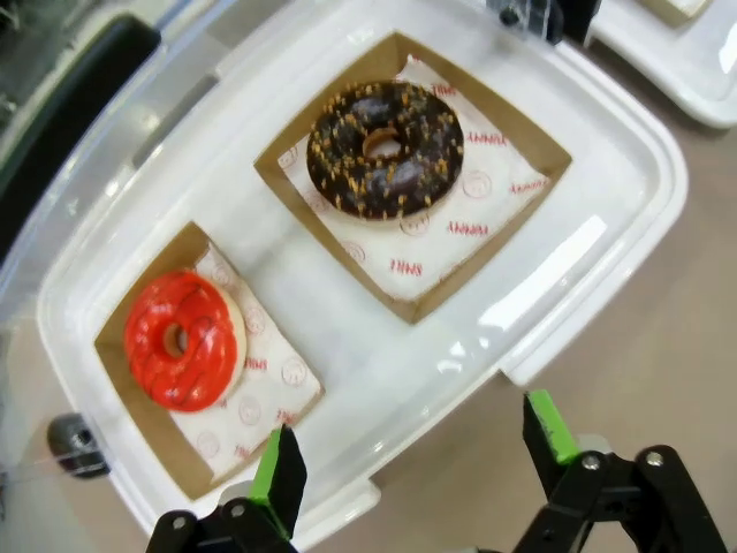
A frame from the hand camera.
- To tow the red-glazed donut seen at (188,373) toward the nearer side edge of the picture, do you pull it left?
- Yes
- Which side of the red-glazed donut seen at (188,373), left or right, should a spoon go if it must sit between the red-glazed donut seen at (188,373) and the chocolate donut seen at (397,184) in the picture?
- Right
